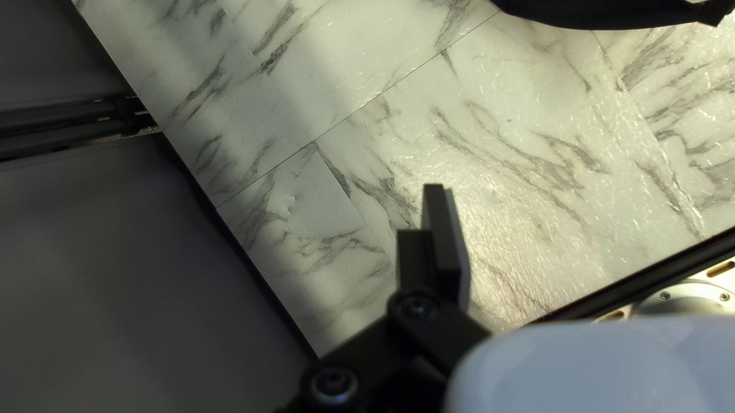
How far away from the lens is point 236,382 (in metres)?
0.569

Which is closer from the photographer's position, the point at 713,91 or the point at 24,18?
the point at 713,91

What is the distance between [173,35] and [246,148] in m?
0.152

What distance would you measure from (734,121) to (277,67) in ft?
1.535

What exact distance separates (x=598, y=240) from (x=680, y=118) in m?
0.144

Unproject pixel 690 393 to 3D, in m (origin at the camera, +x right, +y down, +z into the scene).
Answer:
(0.041, 0.024, 0.066)

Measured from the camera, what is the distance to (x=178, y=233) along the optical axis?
2.014 ft

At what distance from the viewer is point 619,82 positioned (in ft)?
1.686

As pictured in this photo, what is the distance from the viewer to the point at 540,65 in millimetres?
528

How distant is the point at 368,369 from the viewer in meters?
0.095

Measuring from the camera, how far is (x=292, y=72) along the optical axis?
1.948ft

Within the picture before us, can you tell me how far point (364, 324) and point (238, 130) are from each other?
0.280 m

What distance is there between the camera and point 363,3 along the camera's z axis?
21.88 inches

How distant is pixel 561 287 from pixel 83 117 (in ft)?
1.822

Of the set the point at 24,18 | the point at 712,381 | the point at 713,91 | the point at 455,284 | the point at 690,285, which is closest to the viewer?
the point at 712,381

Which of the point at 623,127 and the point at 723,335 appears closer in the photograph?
the point at 723,335

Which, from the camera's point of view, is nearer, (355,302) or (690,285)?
(690,285)

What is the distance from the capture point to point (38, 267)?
0.456m

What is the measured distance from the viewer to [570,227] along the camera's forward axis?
561mm

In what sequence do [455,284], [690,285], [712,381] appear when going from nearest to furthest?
[712,381] → [455,284] → [690,285]

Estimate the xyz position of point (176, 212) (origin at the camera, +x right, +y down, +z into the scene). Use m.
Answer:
(-0.225, 0.007, 0.627)

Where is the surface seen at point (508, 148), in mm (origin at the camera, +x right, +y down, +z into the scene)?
(149, -61, 557)

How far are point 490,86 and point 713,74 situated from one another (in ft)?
0.675
